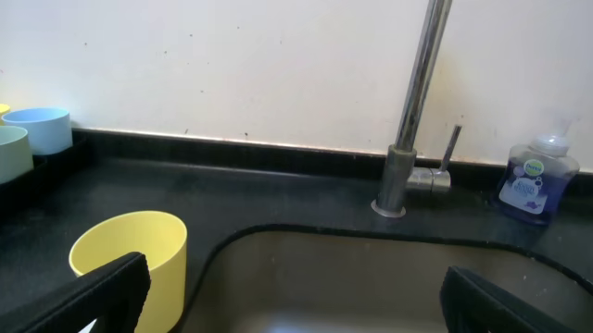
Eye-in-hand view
Query: For alignment with the yellow cup at pixel column 167, row 285, how should the TCP move across and up or down in its own frame (meters)?
Result: left 0.096, down 0.106
Query: What is the remaining forward travel for the fingers to reach the yellow cup at pixel column 167, row 285 (meters)? Leave out the unit.
Result: 0.080
Query: How far should the hand move laterally to line up with the soap bottle at pixel column 536, row 180 (meters)?
Result: right 0.320
Query: What distance separates the soap bottle at pixel column 536, row 180 from the camera (meters)? Leave out the unit.
Result: 0.407
Query: How far should the hand move laterally to line up with the faucet at pixel column 418, row 110 (meters)?
Result: right 0.148
Query: Let me know the depth of the faucet at pixel column 418, row 110. Measure in meters. Leave out the unit.
Result: 0.377
